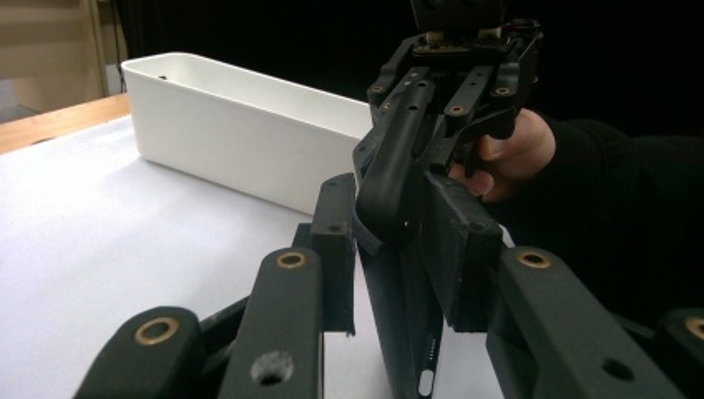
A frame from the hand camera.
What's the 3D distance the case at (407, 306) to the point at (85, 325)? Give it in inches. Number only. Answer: 7.9
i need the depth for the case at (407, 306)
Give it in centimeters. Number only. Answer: 12.8
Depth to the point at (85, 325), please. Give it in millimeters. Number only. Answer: 213
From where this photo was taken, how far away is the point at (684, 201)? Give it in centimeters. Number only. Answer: 25.6
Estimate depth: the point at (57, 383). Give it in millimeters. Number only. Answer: 184
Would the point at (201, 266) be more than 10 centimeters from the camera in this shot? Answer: yep
